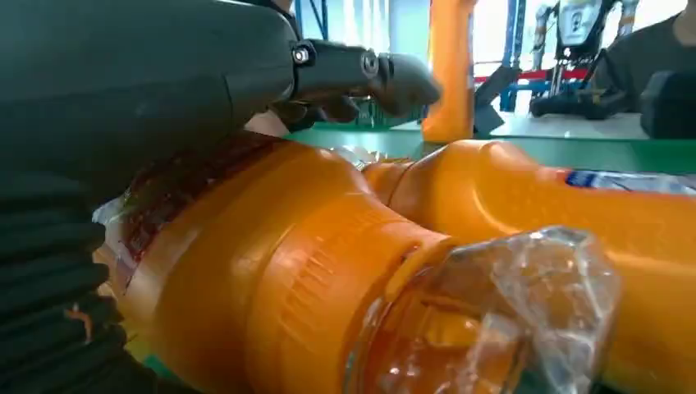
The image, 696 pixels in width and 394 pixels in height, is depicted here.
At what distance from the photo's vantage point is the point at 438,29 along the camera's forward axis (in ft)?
1.457

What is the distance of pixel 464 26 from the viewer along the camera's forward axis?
437mm

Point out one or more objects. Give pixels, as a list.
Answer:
- crinkled clear cap [509, 321]
